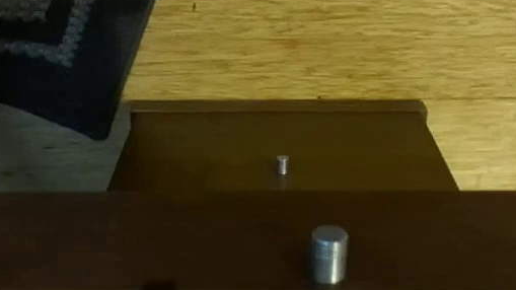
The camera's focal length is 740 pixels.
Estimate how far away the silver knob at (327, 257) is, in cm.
25.5
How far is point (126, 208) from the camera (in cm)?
29.4
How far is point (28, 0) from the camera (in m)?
0.796
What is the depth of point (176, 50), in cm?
85.7
